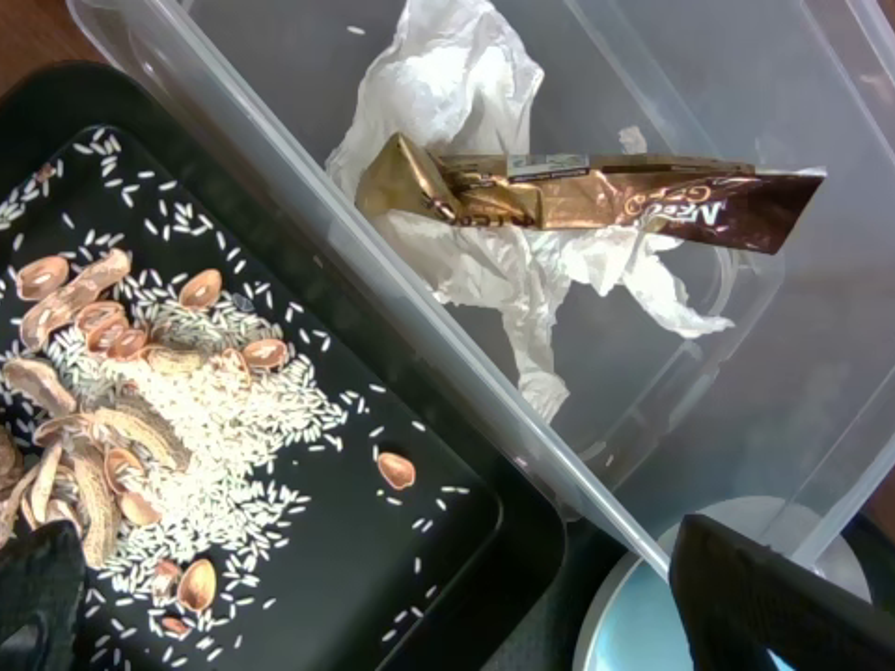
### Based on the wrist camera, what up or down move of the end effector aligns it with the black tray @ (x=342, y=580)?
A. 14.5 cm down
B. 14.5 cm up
A

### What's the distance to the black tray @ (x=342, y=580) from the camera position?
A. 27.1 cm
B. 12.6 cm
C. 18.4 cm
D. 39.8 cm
A

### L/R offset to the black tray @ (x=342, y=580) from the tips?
1.8 cm to the left

